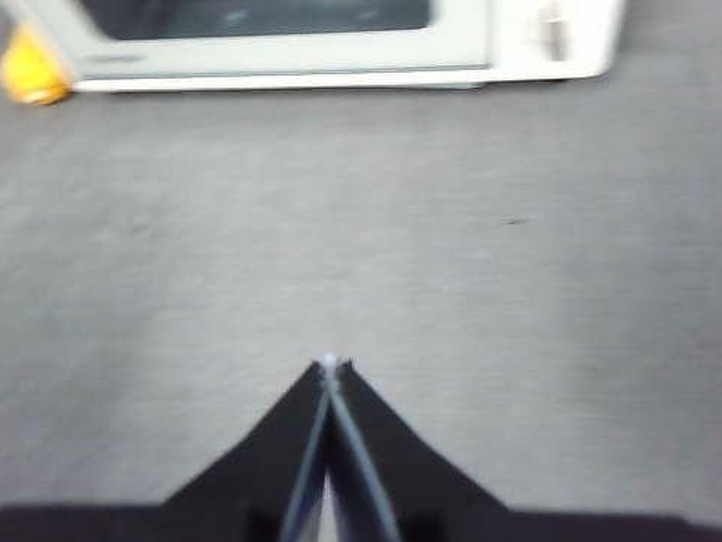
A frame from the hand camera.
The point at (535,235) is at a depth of 0.405 metres.
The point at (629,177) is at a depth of 0.415 metres.
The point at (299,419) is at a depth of 0.103 metres.
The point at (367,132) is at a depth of 0.455 metres.
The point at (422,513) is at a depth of 0.075 metres.
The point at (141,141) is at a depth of 0.476 metres.
